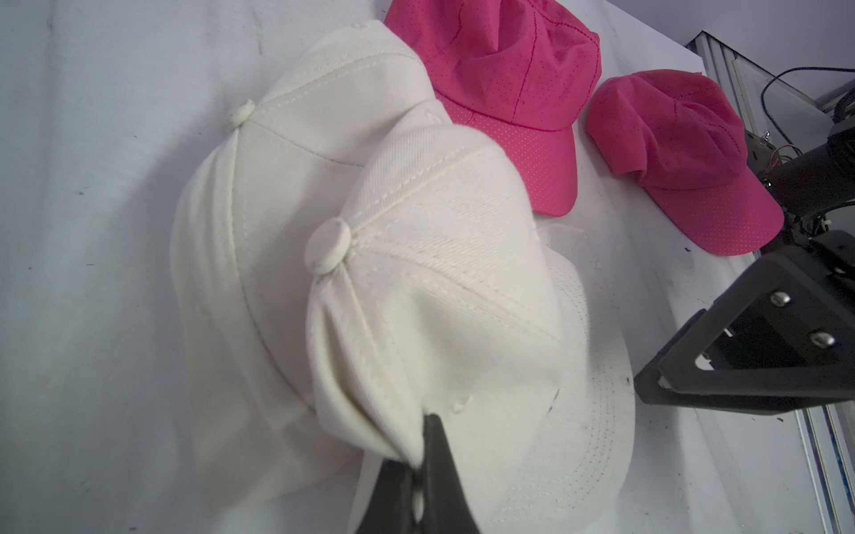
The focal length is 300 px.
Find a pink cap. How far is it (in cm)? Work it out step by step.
Pixel: (666, 128)
Endpoints: (632, 75), (743, 253)
Size in pixels = √((743 − 632)² + (253 − 75)²) = 210 px
Actual size ≈ 20.5 cm
Distance from the camera = focal length × actual size ÷ size in pixels = 300 × 20.5 ÷ 210 = 29.3 cm
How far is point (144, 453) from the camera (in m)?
0.136
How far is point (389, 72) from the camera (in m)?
0.137
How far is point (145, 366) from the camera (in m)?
0.147
